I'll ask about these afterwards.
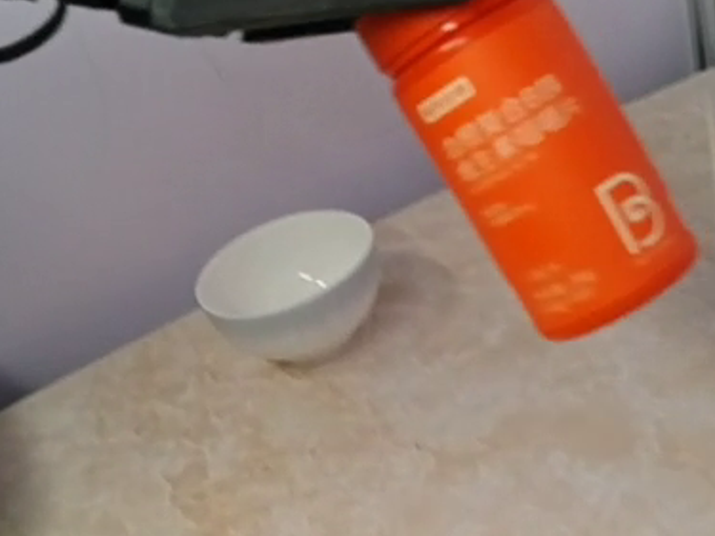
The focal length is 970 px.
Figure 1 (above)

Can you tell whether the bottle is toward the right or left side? right
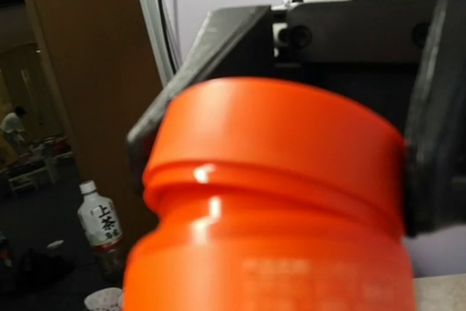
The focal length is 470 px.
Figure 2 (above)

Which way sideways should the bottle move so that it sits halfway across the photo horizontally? right
